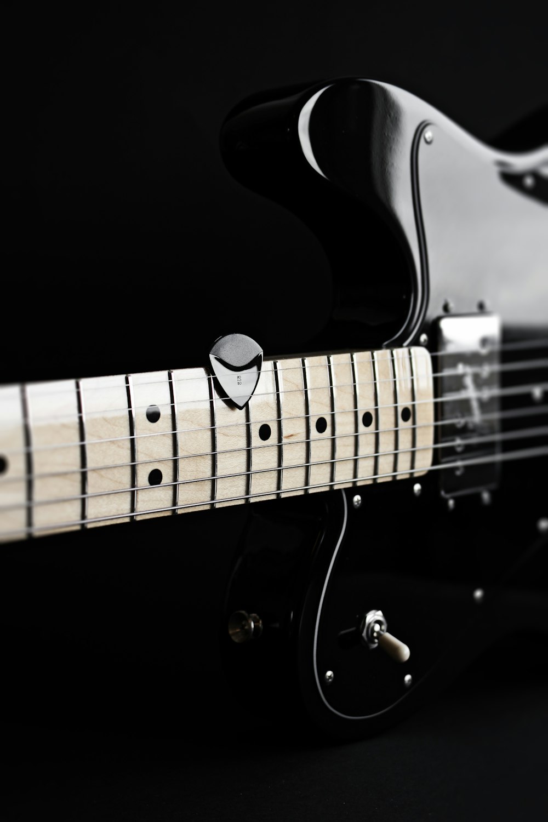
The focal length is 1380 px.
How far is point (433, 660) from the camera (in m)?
0.569
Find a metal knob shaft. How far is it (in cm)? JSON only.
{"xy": [382, 636], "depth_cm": 53.4}
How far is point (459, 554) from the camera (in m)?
0.583
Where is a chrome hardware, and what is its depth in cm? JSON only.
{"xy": [469, 402], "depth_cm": 57.6}
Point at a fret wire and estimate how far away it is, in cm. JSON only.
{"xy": [81, 450], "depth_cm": 45.0}
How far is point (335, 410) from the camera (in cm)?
51.4
